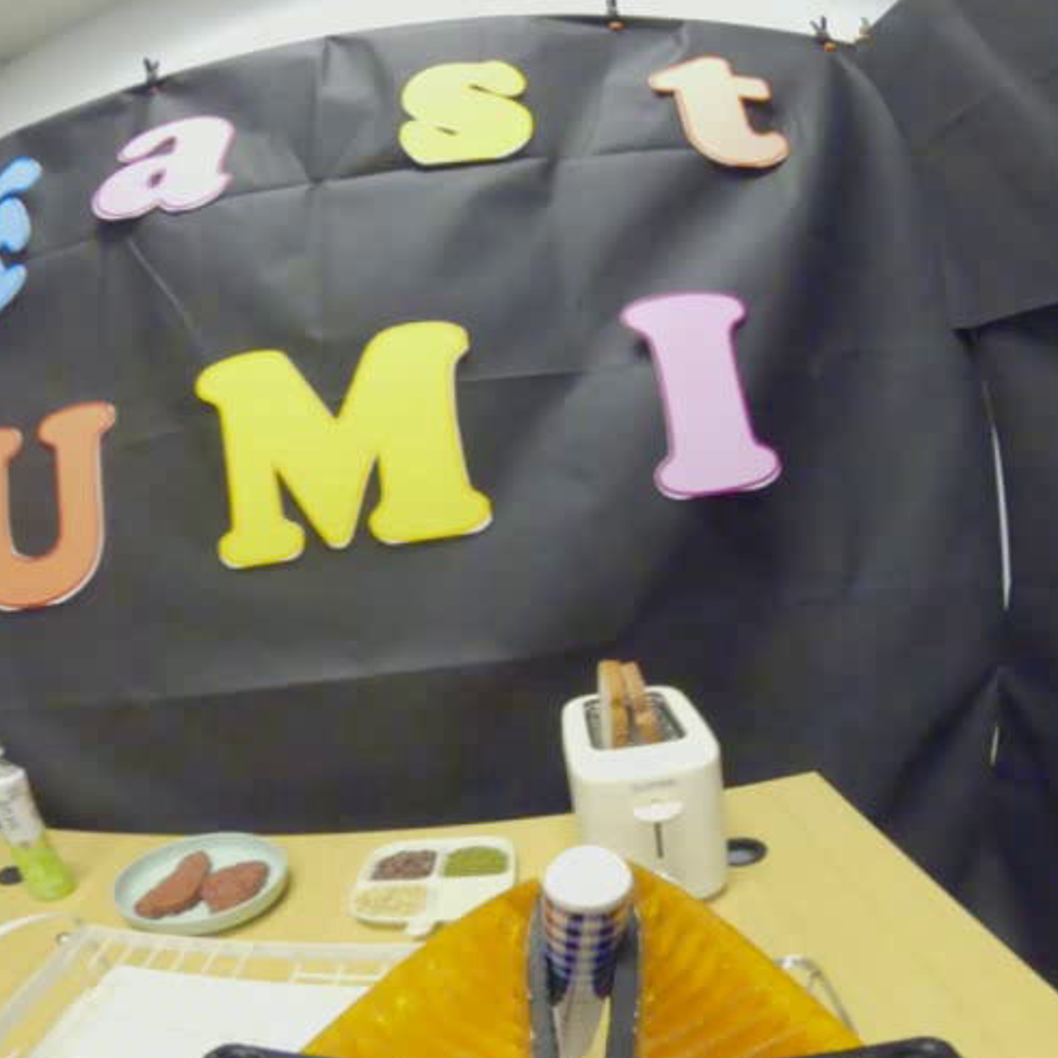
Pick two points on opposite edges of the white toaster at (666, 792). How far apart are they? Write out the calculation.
Actual span: about 11.8 cm
Edges: (575, 803), (721, 787)
Span in the image = sqrt((721 - 575)^2 + (803 - 787)^2) = 147 px
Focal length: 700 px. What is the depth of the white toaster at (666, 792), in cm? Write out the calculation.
Depth = focal length * actual span / span in the image = 700 * 11.8 / 147 = 56.2 cm
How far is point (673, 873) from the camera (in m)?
0.54
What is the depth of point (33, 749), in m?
0.75
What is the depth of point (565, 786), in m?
0.87
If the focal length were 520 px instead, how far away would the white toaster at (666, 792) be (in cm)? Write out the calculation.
Depth = focal length * actual span / span in the image = 520 * 11.8 / 147 = 41.7 cm
